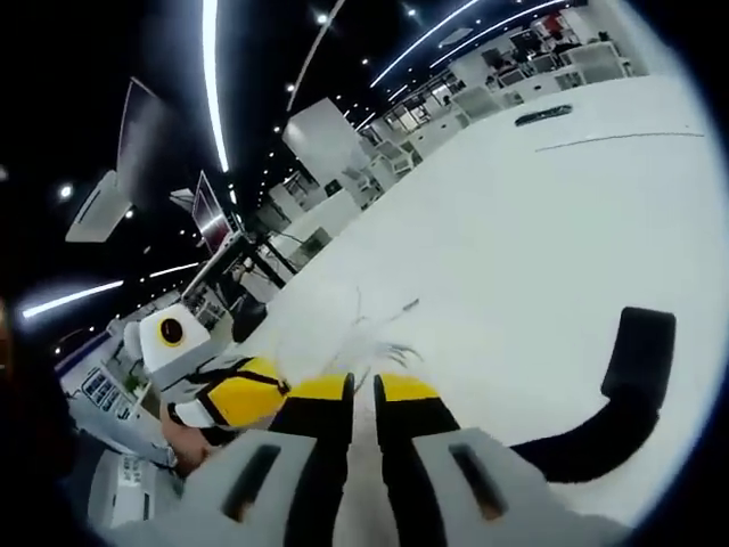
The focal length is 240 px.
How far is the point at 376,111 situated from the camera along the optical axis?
4612 mm

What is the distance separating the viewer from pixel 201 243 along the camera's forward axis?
475.5 cm

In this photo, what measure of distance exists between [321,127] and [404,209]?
4622mm

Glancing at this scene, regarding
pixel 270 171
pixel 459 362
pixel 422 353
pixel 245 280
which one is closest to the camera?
pixel 459 362

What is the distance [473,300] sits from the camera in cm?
14.4

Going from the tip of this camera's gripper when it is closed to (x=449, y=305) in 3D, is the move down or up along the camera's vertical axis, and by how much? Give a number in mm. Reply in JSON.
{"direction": "up", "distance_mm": 31}

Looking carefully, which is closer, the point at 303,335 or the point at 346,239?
the point at 303,335

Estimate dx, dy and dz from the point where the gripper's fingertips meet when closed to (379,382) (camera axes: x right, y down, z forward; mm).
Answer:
(-3, -2, -21)

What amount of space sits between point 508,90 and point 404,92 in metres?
3.851

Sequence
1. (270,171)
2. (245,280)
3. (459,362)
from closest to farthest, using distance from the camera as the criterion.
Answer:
1. (459,362)
2. (245,280)
3. (270,171)

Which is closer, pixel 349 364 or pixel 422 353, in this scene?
pixel 422 353

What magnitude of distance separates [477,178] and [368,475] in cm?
35.4

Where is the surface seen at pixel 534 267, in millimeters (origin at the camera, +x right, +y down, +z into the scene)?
(109, -2, 125)

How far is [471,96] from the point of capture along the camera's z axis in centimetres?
152.3

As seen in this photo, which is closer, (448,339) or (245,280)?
(448,339)

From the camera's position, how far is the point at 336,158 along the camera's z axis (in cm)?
415.5

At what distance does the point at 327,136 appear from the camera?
13.423 ft

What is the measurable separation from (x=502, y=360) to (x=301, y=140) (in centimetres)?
494.0

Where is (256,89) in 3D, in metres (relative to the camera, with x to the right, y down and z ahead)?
(-1.593, -2.715, 2.573)

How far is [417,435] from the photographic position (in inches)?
2.50

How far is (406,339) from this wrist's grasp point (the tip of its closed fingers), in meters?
0.037

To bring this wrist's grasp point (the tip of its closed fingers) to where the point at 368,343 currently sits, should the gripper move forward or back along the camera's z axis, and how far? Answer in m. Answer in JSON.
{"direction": "forward", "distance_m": 0.053}

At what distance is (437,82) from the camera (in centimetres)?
426.3

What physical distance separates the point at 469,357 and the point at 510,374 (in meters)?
0.027

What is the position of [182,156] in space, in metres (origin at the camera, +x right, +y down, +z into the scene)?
(-2.721, -1.723, 2.558)

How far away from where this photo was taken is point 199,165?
10.315ft

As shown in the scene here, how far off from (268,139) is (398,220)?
5159 mm
